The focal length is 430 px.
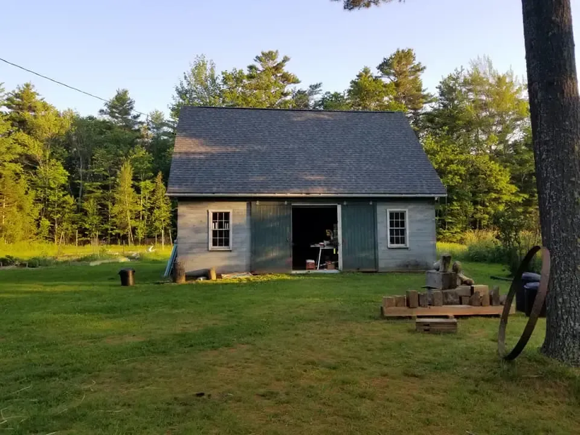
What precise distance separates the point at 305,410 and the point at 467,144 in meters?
33.0

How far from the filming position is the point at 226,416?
3.26 meters

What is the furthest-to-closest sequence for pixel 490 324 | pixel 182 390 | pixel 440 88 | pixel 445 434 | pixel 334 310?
pixel 440 88 → pixel 334 310 → pixel 490 324 → pixel 182 390 → pixel 445 434

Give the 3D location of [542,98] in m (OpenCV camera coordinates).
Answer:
(2.55, -1.20, 4.39)

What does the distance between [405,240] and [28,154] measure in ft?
99.2

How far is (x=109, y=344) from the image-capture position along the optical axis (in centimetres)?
553

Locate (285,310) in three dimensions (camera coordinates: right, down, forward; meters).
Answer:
(-0.08, 1.61, 7.49)

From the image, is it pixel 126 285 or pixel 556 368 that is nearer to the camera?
pixel 556 368

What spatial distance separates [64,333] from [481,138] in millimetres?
33926

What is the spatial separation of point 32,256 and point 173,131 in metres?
23.2

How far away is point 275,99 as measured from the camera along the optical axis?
34.8 m

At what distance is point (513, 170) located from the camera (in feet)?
105

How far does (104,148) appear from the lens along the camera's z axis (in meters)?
36.8

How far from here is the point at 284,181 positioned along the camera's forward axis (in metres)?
14.1

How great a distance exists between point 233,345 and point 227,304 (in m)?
3.01

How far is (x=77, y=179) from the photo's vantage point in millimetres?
36188

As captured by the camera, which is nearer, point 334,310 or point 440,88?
point 334,310

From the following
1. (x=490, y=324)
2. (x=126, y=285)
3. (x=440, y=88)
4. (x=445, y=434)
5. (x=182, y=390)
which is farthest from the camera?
(x=440, y=88)

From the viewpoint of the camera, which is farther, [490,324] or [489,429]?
[490,324]

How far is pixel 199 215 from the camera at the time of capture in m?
13.5

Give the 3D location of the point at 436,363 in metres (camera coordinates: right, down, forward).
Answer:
(1.52, 1.51, 4.50)

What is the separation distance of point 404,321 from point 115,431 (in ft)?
15.3

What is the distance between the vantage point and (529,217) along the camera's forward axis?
47.9ft
